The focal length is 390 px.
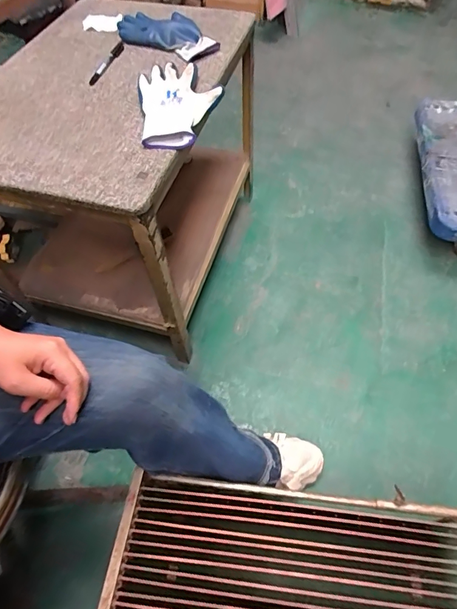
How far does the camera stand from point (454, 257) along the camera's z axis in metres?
1.105

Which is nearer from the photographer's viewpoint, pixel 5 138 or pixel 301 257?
pixel 5 138

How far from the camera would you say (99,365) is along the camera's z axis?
456mm

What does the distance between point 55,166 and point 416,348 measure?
0.887m

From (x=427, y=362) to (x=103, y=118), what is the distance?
0.880 meters

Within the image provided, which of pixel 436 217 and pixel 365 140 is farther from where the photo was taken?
pixel 365 140

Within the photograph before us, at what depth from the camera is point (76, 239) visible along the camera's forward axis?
36.15 inches

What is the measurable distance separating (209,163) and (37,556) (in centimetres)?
99.6

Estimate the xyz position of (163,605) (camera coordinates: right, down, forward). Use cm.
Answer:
(-8.5, 39.5, 52.4)

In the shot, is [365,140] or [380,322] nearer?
[380,322]

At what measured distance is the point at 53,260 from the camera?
93.2cm

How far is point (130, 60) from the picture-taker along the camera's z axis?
0.751m

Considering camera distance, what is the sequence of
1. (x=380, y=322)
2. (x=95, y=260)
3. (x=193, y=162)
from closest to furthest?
(x=95, y=260) < (x=380, y=322) < (x=193, y=162)

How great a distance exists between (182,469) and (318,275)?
672 mm

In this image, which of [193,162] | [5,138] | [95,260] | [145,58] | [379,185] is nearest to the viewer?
[5,138]

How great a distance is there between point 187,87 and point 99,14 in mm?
374

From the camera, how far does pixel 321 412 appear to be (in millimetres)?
898

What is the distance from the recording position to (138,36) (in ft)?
2.500

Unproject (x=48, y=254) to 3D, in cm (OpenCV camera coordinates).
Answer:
(-42.5, -11.8, 93.2)

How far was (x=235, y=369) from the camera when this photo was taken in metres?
0.976

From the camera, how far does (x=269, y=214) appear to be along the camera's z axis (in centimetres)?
123.0

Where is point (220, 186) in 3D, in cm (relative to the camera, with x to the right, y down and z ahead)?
(-2.2, -31.5, 104.2)

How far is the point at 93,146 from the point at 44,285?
0.448 meters
